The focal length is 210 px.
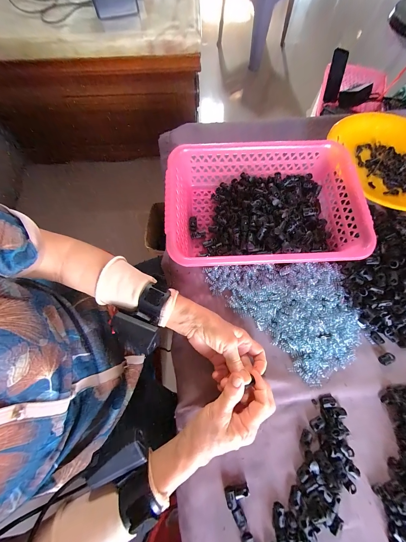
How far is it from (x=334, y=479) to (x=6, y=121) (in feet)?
4.461

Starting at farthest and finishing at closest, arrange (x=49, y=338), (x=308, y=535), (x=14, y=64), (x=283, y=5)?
(x=283, y=5) → (x=14, y=64) → (x=308, y=535) → (x=49, y=338)

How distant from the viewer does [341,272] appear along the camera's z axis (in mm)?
336

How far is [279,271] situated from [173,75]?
778 mm

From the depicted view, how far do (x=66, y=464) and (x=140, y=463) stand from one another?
0.143m

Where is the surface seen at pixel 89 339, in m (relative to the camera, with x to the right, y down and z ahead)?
(-0.161, 0.097, 0.292)

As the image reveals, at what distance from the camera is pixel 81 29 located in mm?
574

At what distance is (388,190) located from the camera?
0.399m

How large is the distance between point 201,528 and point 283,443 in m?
0.147

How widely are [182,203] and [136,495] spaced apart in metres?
0.387

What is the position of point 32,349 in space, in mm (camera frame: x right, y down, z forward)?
(-167, 77, 201)

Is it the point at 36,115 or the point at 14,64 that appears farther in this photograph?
the point at 36,115

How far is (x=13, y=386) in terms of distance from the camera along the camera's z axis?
190mm

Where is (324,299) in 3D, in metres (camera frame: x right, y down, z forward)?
(0.193, 0.045, 0.327)

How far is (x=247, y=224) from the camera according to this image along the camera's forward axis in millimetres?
331

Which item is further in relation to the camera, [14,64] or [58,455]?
[14,64]

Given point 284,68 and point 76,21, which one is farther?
point 284,68

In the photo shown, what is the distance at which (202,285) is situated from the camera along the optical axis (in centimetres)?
35.0

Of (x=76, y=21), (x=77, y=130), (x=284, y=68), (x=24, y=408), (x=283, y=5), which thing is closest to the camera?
(x=24, y=408)

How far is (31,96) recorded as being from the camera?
73.9cm

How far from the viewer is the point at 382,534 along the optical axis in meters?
0.263

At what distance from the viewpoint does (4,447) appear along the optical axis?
182 millimetres

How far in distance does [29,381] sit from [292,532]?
1.187 ft
